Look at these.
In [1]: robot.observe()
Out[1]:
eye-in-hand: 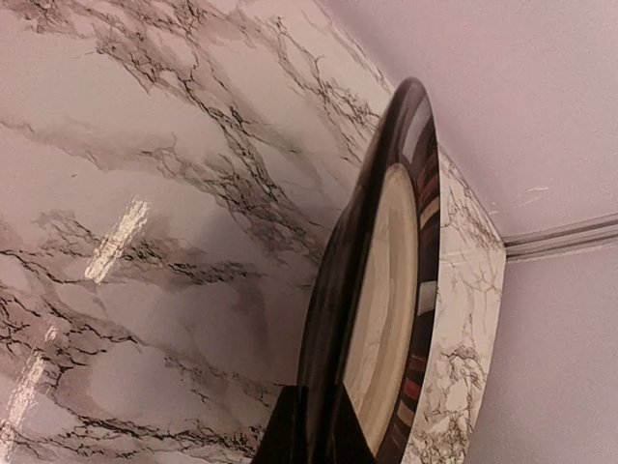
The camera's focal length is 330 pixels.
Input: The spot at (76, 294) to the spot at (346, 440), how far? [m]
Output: 0.14 m.
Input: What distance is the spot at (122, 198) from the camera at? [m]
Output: 0.16 m.
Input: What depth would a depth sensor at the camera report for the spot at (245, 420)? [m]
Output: 0.17 m.
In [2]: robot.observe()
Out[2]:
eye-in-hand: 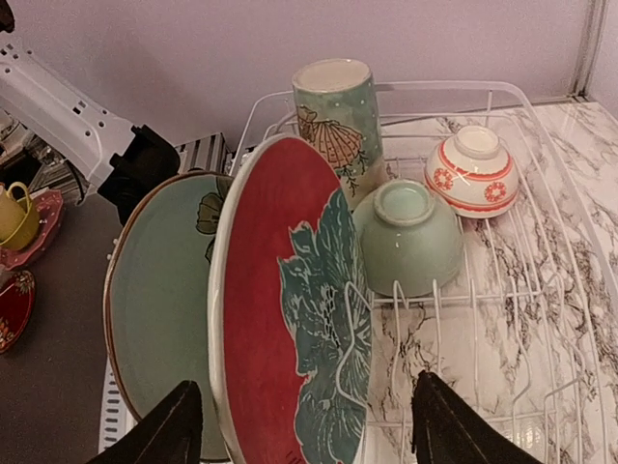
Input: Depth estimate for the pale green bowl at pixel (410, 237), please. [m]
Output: 0.26 m.
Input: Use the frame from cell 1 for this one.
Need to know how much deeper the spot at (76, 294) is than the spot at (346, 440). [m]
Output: 0.07 m.
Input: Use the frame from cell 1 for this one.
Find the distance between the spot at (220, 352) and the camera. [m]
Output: 0.18 m.
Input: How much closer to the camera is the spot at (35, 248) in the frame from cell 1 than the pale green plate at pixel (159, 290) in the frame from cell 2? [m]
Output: 0.05 m.
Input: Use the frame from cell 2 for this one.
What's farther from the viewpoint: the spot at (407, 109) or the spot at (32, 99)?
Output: The spot at (407, 109).
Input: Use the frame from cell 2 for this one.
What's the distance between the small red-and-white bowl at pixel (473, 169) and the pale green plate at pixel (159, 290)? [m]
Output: 0.29 m.
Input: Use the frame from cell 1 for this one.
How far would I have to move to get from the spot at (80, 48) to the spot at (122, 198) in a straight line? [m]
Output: 0.10 m.
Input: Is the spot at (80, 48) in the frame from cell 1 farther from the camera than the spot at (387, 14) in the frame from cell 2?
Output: No.
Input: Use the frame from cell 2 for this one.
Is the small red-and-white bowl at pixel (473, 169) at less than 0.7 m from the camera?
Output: Yes.
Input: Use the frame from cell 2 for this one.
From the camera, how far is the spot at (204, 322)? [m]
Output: 0.20 m.
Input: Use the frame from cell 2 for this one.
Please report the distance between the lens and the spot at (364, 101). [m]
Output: 0.27 m.
